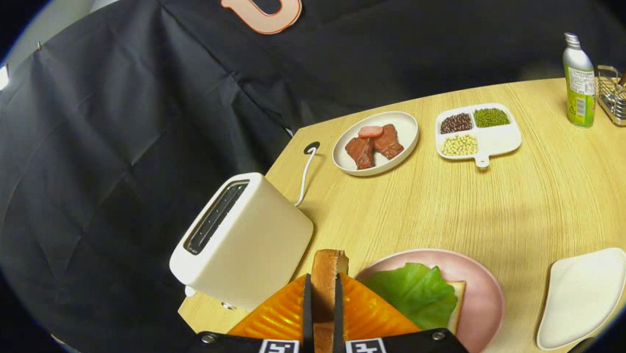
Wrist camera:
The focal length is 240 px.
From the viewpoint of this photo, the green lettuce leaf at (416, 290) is 0.219 metres away.
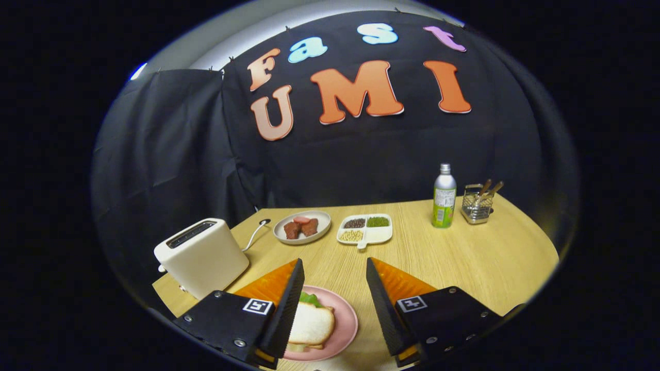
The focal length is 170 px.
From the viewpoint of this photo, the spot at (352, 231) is 0.473 metres away.
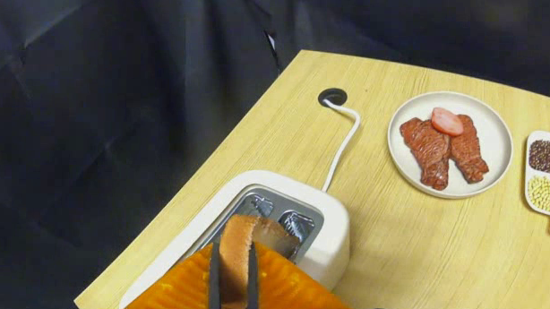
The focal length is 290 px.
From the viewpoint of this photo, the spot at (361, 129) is 0.481 metres away.
